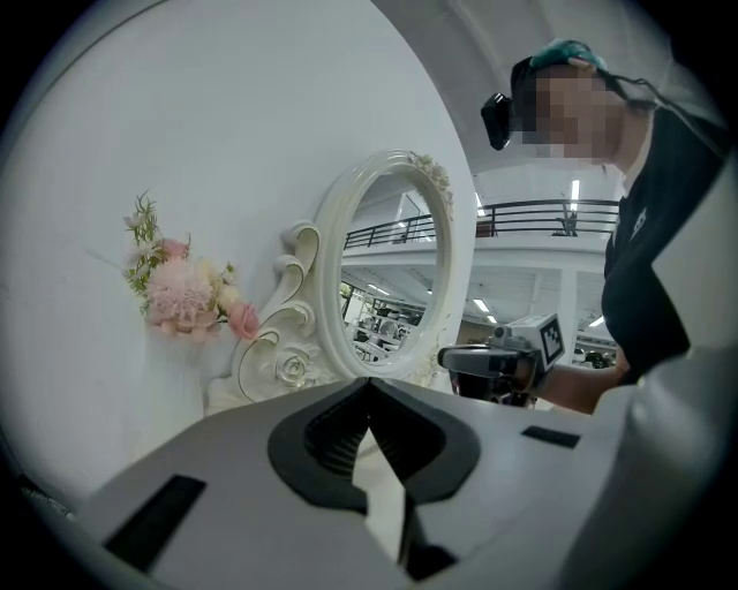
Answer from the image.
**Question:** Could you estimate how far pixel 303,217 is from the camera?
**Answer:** 29.3 cm.

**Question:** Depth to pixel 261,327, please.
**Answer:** 23.5 cm.

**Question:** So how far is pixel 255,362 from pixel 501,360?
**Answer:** 34.3 cm.

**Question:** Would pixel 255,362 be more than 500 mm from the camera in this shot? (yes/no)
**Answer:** No.

